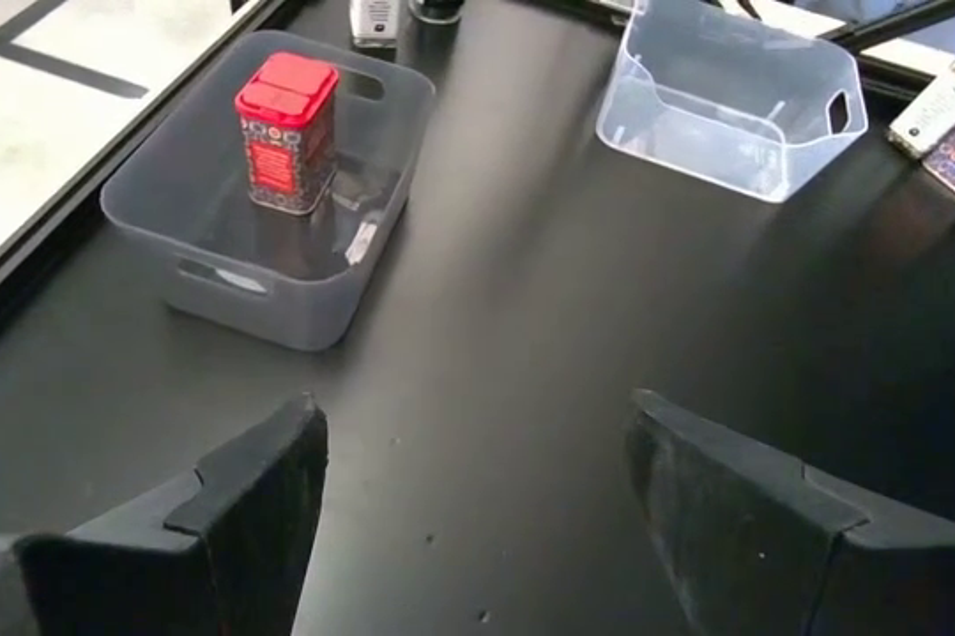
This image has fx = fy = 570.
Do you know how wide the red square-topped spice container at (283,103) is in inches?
2.4
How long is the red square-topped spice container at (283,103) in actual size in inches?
4.0
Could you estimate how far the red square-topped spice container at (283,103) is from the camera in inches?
13.7
